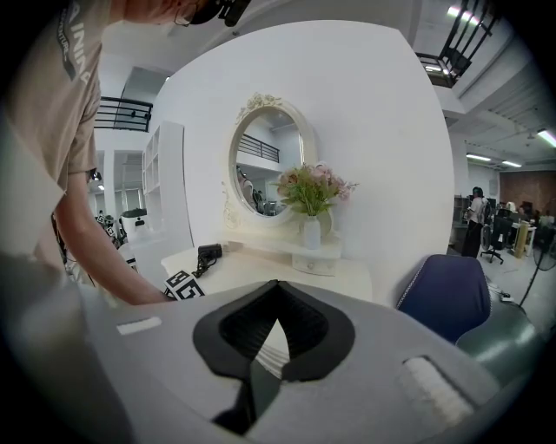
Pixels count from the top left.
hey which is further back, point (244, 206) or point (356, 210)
point (244, 206)
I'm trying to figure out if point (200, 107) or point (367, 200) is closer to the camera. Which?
point (367, 200)
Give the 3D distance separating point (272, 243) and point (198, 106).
1.32 m
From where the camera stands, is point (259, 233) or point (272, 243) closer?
point (272, 243)
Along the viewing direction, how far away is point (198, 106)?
0.84 m
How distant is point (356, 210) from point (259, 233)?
0.49 m
